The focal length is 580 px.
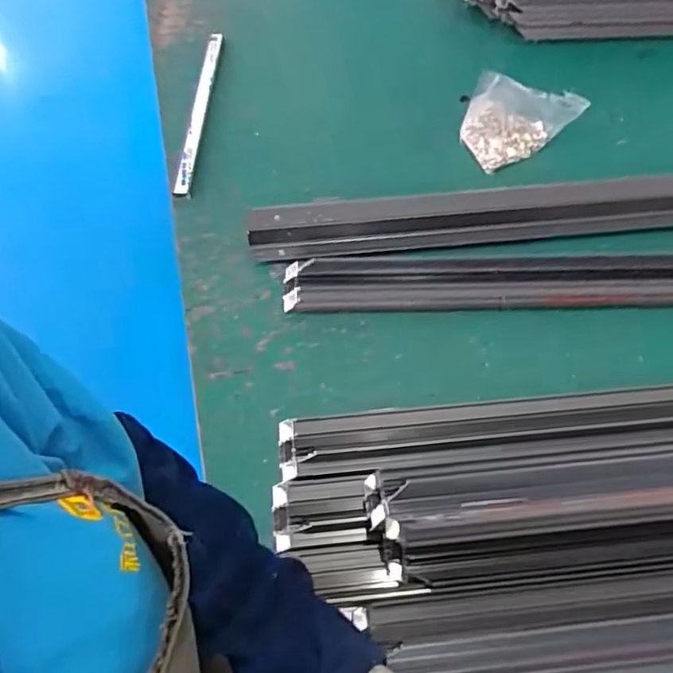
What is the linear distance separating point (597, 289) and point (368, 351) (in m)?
0.335

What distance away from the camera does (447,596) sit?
596 mm

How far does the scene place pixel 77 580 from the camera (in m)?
0.265

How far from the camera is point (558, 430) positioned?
27.73 inches

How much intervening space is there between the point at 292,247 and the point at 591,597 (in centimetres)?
57.0

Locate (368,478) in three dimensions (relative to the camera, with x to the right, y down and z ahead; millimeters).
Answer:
(37, 164, 675)

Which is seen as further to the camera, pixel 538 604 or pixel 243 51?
pixel 243 51

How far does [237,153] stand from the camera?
983 millimetres

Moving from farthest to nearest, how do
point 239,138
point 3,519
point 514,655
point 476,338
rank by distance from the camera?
point 239,138, point 476,338, point 514,655, point 3,519

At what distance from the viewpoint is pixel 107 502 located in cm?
30.4

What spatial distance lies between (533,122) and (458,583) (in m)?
0.753

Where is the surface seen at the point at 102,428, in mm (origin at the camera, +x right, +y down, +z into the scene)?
(-141, 55, 352)

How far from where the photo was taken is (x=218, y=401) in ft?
2.469

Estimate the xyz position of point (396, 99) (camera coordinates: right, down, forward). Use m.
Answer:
(0.105, -0.417, 1.023)

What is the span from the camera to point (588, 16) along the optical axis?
3.595 ft

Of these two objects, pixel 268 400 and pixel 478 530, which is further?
pixel 268 400

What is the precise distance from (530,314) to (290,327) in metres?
0.332

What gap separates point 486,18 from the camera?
1158 mm

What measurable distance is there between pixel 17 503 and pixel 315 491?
1.465 ft

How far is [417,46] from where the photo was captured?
3.562 feet

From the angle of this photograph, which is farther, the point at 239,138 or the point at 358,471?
the point at 239,138

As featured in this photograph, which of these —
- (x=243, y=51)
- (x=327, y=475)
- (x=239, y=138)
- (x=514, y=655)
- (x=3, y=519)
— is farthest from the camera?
(x=243, y=51)

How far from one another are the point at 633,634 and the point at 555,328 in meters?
0.384
